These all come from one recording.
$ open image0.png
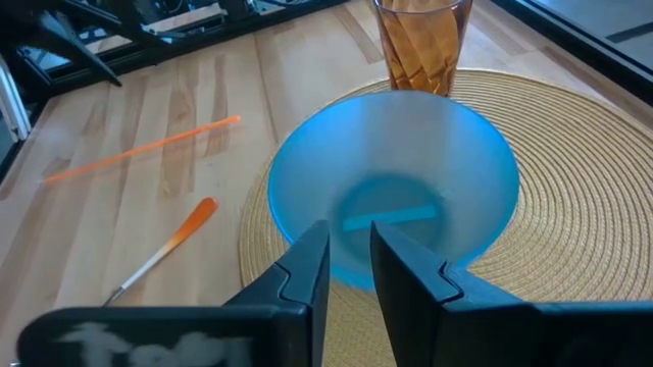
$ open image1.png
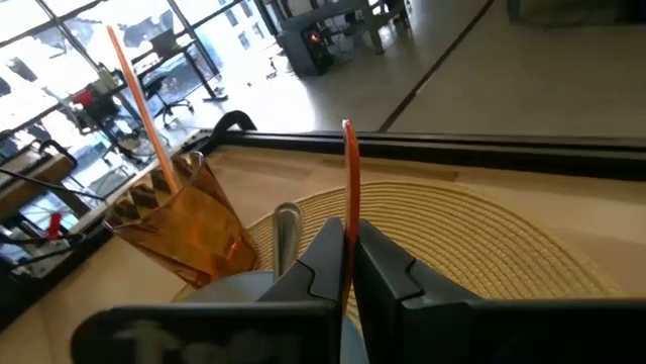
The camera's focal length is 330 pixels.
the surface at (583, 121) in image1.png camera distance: 137 cm
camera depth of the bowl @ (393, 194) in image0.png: 30 cm
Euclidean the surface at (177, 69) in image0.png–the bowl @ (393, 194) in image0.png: 43 cm
